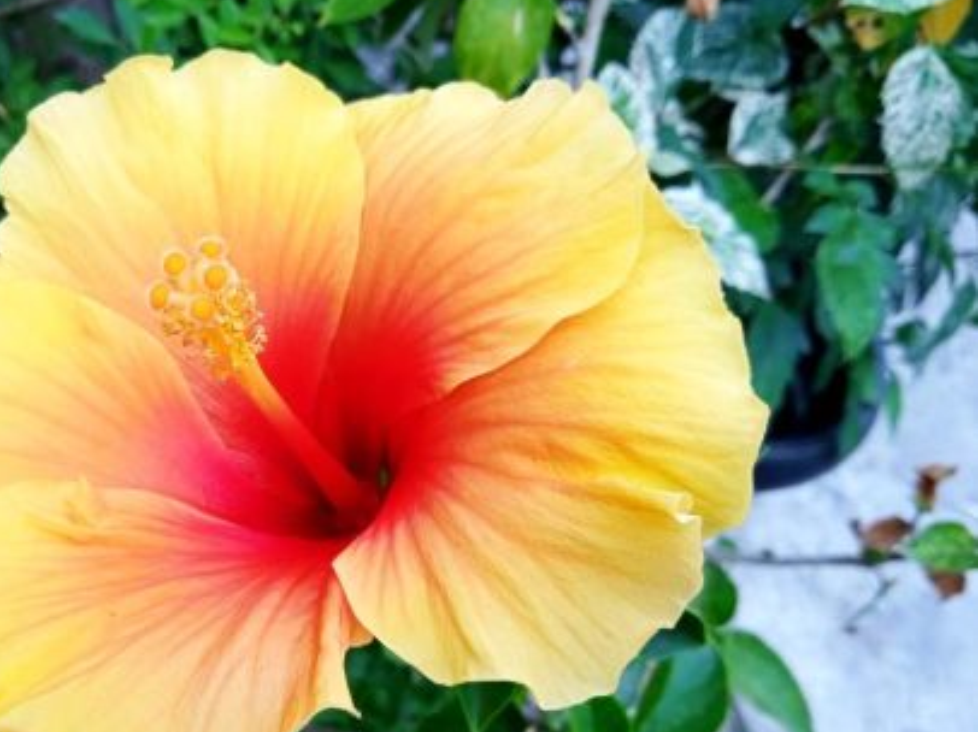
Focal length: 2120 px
Q: Where along the depth axis is the large yellow petal at (567,490), counting from the camera?
(A) 0.334 meters
(B) 0.207 meters
A: (A) 0.334 meters
